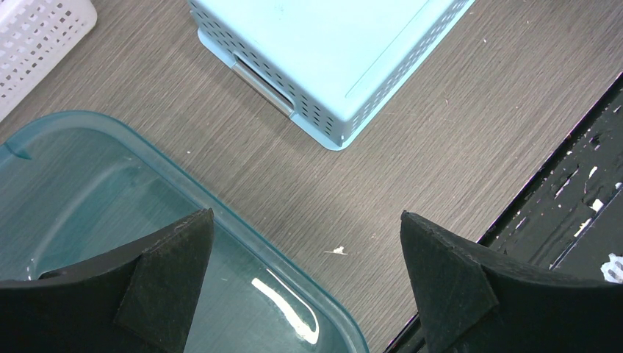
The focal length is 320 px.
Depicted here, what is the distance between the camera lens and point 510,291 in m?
0.068

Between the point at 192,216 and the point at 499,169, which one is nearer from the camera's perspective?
the point at 192,216

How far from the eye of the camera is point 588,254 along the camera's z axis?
1.015 feet

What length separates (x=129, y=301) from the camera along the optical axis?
0.081 metres

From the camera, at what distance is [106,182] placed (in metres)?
0.336

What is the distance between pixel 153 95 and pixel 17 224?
19.5cm

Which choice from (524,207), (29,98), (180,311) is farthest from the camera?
(29,98)

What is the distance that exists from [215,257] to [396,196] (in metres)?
0.196

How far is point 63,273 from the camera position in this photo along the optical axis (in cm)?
7.5

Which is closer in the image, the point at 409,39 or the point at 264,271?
the point at 409,39

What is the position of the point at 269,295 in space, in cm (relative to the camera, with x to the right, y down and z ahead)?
(-4.3, 11.9, 32.2)

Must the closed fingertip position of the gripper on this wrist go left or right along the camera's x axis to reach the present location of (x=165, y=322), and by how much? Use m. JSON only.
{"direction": "left", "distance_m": 0.044}

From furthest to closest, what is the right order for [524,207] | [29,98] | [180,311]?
[29,98]
[524,207]
[180,311]

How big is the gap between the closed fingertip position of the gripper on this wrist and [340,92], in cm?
13.4

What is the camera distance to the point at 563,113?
12.76 inches

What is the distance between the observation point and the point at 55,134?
261 millimetres

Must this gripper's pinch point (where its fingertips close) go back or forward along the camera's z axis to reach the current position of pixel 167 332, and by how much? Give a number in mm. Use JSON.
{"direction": "back", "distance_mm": 47}

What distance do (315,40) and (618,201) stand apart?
1.101ft

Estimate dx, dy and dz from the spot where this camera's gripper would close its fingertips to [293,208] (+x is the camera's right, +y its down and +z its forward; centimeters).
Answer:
(-1.6, 1.3, 17.8)

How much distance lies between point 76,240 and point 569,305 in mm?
407

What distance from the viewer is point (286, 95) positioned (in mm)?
295

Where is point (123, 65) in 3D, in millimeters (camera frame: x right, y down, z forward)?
(-206, -124, 345)

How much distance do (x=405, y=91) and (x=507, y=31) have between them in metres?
0.126

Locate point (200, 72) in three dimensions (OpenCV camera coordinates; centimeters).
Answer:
(-12.0, -11.5, 34.1)

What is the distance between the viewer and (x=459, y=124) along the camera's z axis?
0.327m

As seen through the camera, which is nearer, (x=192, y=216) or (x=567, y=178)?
(x=192, y=216)

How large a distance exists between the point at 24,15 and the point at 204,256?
0.309m
